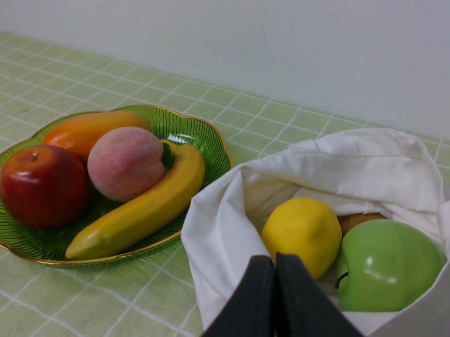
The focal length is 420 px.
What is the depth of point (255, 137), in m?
0.566
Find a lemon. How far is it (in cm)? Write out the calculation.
Position in the image: (301, 232)
Edge pixels: (268, 218), (338, 249)
Span in pixels = sqrt((338 - 268)^2 + (249 - 218)^2) = 77 px
Real span ≈ 6.0 cm
Depth = focal length * real span / span in pixels = 420 * 6.0 / 77 = 32.7 cm
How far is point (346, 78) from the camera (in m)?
0.578
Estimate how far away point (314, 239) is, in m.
0.319
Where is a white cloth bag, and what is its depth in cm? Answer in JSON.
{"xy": [365, 170], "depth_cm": 38.6}
